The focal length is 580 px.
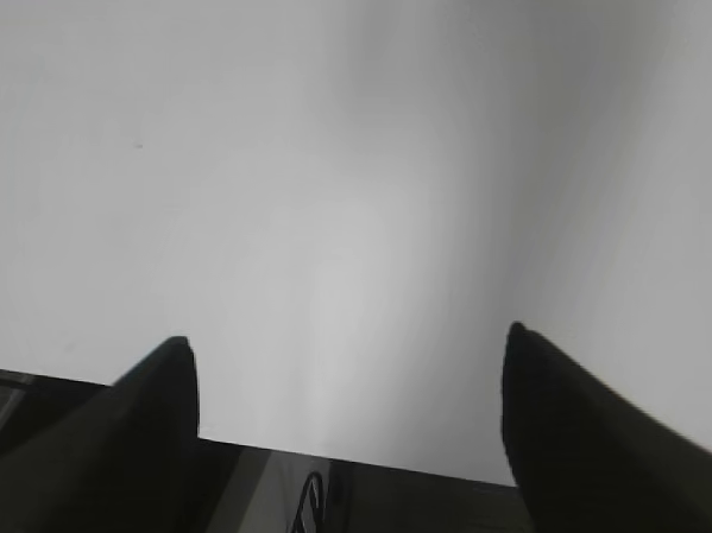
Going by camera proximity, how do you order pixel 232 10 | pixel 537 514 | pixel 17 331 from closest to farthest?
pixel 537 514, pixel 232 10, pixel 17 331

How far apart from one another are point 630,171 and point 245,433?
241 millimetres

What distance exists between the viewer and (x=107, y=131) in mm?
291

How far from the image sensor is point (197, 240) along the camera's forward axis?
302mm

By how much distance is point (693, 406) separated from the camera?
11.80 inches

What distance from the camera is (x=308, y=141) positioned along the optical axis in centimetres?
28.3

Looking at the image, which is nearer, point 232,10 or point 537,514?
point 537,514

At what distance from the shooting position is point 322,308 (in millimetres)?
305

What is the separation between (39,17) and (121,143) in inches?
2.71

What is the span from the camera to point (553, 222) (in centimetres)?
28.2

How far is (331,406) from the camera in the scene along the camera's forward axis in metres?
0.320

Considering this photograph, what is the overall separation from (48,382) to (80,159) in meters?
0.137

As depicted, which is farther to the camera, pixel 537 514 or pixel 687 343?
pixel 687 343

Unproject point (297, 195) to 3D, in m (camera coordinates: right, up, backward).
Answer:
(-0.029, 0.036, -0.291)

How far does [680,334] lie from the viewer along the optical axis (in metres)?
0.291

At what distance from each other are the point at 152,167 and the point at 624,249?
0.774 feet

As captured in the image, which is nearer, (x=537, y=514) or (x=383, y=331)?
(x=537, y=514)

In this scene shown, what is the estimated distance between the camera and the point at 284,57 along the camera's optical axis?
27.4cm

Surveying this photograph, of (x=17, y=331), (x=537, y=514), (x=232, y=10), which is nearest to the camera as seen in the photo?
(x=537, y=514)

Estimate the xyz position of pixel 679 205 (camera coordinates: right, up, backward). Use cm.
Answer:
(15.1, 2.9, -27.5)

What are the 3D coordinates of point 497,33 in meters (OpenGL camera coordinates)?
(0.064, 0.106, -0.263)

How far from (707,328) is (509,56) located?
164 millimetres

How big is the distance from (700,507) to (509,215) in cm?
22.8
